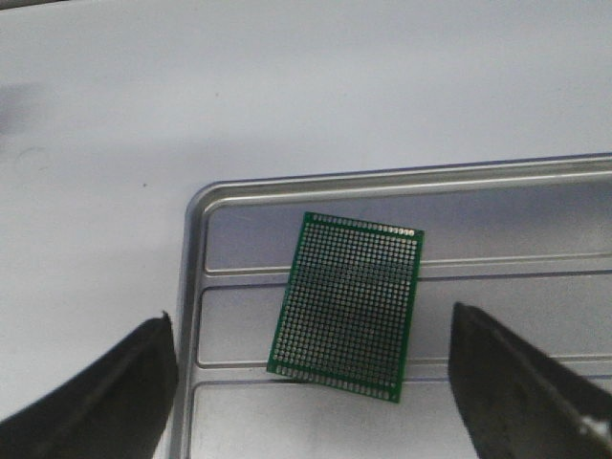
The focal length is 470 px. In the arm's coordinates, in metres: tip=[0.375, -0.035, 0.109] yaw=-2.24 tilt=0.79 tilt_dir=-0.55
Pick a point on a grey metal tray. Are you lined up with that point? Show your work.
Grey metal tray: at (519, 231)
Going straight down, the gripper lands at: (344, 384)
Error right in the image ≈ 0.088 m
Error up in the image ≈ 0.067 m
Image right, in the arm's axes = (cos(yaw), sin(yaw)) = (cos(-2.24), sin(-2.24)) = (-0.620, -0.784)
Image up, in the arm's axes = (-sin(yaw), cos(yaw)) = (0.784, -0.620)
Move = error right · image right + error up · image up = 0.088 · (-0.620, -0.784) + 0.067 · (0.784, -0.620) = (-0.002, -0.111) m
Goal = tip + move = (0.375, -0.035) + (-0.002, -0.111) = (0.373, -0.146) m
Length of the move = √((-0.002)² + (-0.111)²) = 0.111 m
Lined up (within 0.02 m)? 0.111 ≥ 0.02, so no
